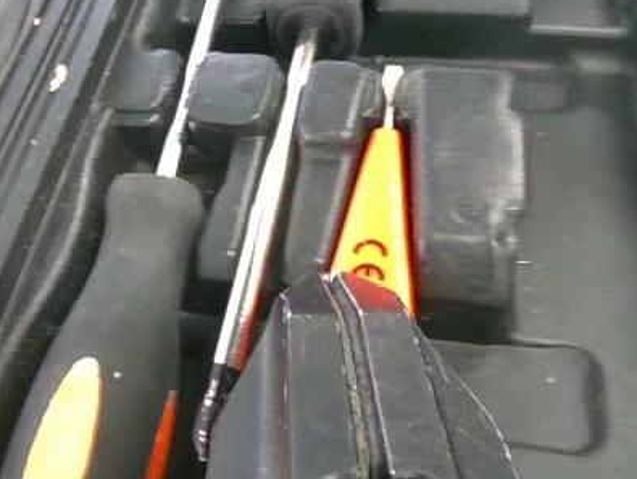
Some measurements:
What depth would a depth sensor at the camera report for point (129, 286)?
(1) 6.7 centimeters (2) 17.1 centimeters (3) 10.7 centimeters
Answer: (3)
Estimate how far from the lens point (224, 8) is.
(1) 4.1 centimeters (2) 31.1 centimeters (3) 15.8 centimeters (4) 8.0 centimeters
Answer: (3)
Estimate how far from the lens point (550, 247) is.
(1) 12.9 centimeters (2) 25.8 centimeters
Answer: (1)
